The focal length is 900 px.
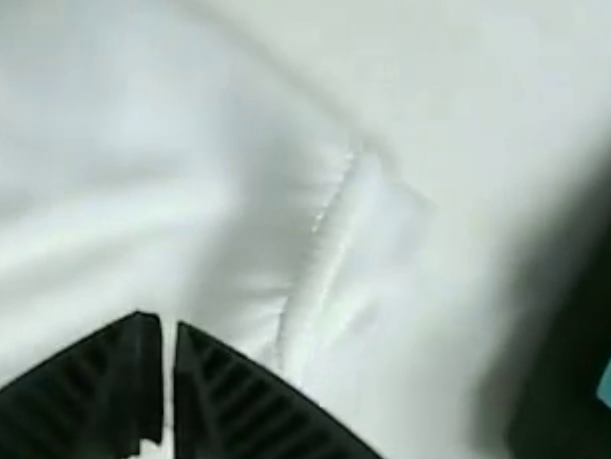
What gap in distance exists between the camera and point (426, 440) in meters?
0.246

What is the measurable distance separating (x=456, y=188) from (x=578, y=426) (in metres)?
0.065

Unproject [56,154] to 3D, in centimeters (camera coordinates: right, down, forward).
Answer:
(-6.1, -1.8, 21.7)

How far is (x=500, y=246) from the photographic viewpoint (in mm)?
242

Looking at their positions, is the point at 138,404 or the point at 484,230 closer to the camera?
the point at 138,404

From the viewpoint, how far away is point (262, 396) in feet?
0.381

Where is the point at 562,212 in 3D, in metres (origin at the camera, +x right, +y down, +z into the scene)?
(0.067, -0.005, 0.244)

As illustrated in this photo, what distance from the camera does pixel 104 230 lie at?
222 millimetres

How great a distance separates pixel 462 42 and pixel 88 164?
0.099 meters

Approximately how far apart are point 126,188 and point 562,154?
0.113 meters

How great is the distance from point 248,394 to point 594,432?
0.135 metres

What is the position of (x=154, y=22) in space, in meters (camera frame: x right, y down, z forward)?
(-0.037, -0.051, 0.217)

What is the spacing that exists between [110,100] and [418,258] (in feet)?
0.292

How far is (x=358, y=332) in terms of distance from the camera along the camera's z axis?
0.782 ft

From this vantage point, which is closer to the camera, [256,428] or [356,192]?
[256,428]

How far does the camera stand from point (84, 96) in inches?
8.51

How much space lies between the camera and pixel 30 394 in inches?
4.35

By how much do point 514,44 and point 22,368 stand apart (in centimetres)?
15.0

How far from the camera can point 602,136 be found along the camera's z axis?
244 mm

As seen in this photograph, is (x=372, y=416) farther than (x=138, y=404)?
Yes

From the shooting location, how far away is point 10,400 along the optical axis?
0.108 m
